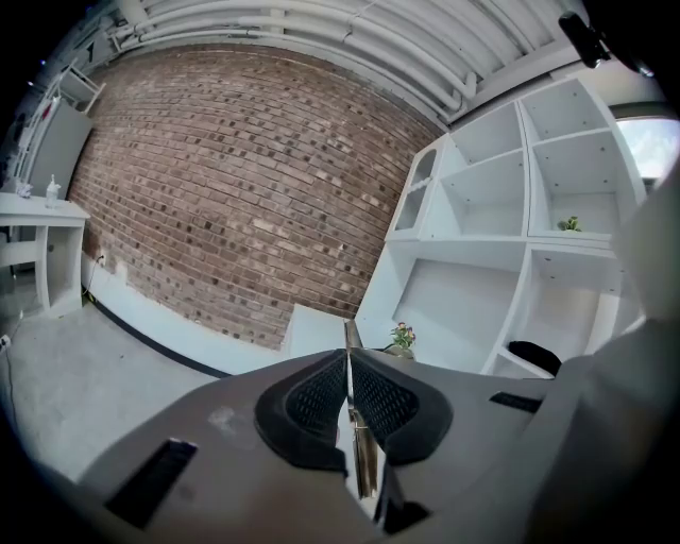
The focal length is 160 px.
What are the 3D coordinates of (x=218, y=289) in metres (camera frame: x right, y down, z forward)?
(-0.735, 0.110, 0.815)

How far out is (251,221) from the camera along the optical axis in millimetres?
811

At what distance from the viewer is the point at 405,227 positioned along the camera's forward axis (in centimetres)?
74.4

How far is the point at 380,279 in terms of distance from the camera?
0.910 meters

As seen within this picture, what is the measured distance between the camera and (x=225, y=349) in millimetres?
847

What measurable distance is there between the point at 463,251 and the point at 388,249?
0.434 m

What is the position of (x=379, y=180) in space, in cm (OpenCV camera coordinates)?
(25.0, -60.1, 96.2)

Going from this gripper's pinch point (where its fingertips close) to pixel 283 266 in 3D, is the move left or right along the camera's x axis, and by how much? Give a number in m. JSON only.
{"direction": "left", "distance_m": 0.348}

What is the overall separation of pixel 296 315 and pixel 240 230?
1.891ft

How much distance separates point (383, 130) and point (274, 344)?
1.660 m

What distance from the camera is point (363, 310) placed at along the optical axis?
2.995ft

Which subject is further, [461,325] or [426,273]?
[426,273]

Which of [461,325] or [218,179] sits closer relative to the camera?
[461,325]

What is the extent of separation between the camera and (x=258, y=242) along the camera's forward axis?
84.1 centimetres

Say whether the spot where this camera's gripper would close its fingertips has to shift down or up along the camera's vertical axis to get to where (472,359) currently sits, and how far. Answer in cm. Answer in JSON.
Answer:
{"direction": "down", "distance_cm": 30.6}

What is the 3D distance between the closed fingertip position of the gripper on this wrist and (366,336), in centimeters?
70.9

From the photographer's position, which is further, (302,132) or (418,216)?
(302,132)

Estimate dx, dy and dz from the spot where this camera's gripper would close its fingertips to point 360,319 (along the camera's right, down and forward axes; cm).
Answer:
(10.2, 23.1, 80.7)

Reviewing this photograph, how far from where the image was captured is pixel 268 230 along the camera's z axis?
84.4 centimetres

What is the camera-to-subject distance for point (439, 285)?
31.34 inches

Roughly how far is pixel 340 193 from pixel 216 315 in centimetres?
107.2

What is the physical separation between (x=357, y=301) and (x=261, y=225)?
0.751 m

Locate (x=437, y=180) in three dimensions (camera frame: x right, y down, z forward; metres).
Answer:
(0.433, -0.415, 0.610)

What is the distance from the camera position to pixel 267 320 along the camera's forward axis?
91.9 cm

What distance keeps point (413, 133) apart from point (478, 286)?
1214mm
